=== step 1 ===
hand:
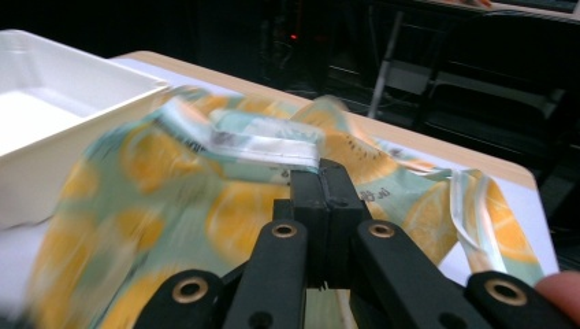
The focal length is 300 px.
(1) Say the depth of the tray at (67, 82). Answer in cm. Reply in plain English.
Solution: Around 41.1 cm.
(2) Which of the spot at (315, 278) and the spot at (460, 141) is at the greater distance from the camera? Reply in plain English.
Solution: The spot at (460, 141) is the farther one.
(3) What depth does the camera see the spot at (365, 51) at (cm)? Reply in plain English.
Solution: Estimated at 189.2 cm.
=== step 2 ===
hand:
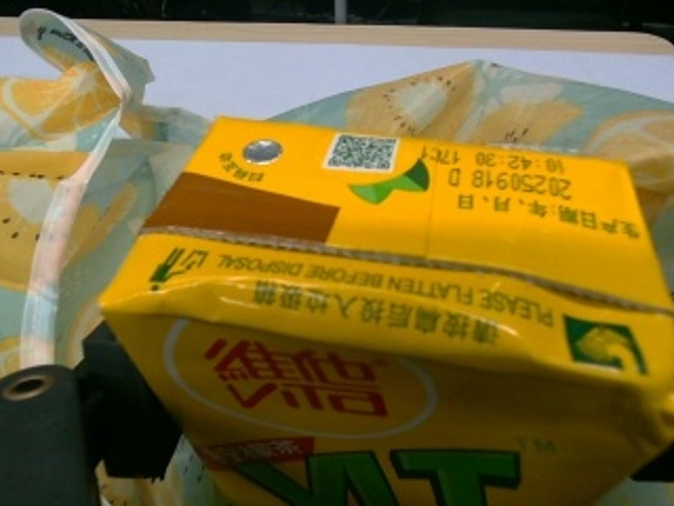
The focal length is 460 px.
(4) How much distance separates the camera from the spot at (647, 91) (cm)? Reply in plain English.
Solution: About 29.2 cm from the camera.
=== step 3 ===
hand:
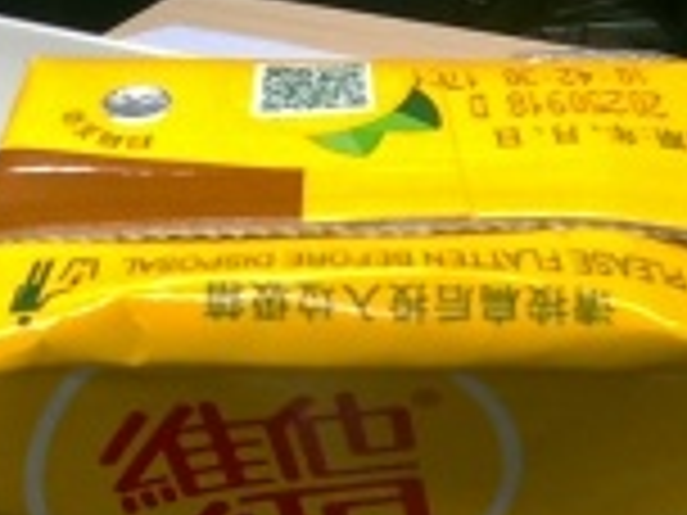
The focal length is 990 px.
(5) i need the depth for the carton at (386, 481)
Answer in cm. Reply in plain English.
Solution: The carton at (386, 481) sits about 6.8 cm away.
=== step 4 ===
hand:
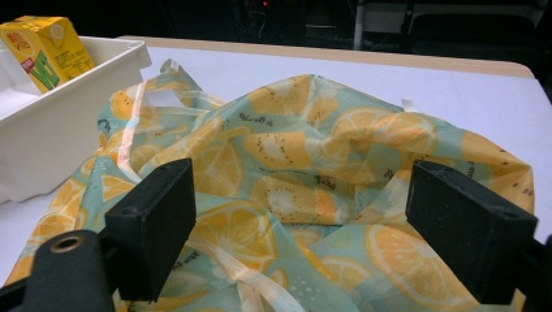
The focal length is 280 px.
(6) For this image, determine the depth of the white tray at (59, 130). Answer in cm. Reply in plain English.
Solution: The white tray at (59, 130) sits about 24.5 cm away.
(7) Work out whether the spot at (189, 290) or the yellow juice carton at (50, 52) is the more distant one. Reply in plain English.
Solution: The yellow juice carton at (50, 52) is further.
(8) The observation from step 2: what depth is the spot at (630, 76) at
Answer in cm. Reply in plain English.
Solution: Around 30.5 cm.
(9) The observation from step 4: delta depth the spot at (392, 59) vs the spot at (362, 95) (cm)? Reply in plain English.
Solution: Just about 27.6 cm.
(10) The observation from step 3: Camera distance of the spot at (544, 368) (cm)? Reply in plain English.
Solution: Somewhere near 6.3 cm.
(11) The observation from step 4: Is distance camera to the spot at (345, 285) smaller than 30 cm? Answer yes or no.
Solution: yes
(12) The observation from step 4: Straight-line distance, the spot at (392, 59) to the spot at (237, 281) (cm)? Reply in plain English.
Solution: roughly 42.7 cm
